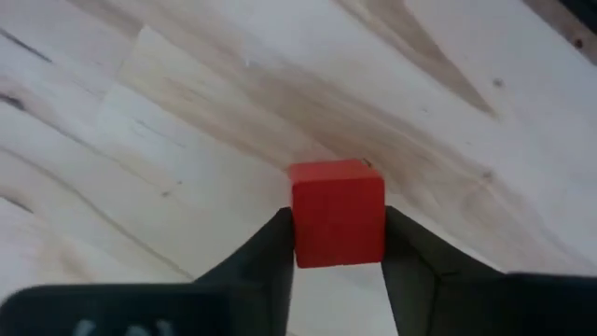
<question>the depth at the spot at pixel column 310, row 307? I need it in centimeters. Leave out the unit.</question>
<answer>13.3</answer>
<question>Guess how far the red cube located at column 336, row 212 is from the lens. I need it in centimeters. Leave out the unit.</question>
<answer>9.0</answer>
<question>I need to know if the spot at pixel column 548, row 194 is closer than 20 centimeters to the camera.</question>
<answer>Yes</answer>
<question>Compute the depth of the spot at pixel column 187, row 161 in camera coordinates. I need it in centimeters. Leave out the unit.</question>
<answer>11.7</answer>
